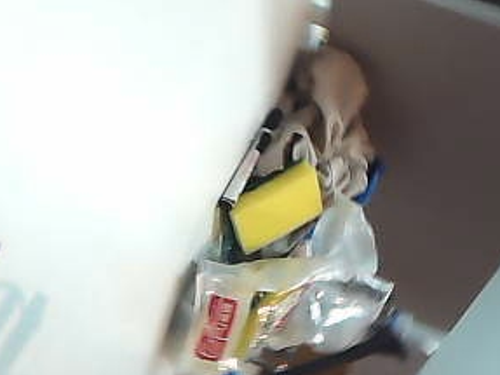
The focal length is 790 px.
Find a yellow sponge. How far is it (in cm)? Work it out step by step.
Position in the image: (279, 206)
Opposite edges: (234, 231), (318, 184)
Apparent size = √((318 − 234)² + (231 − 184)²) = 96 px
Real size ≈ 10.6 cm
Distance = focal length × real size ÷ apparent size = 790 × 10.6 ÷ 96 = 87.2 cm
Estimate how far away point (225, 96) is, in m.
0.707
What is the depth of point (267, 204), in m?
0.853
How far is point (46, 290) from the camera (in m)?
0.493
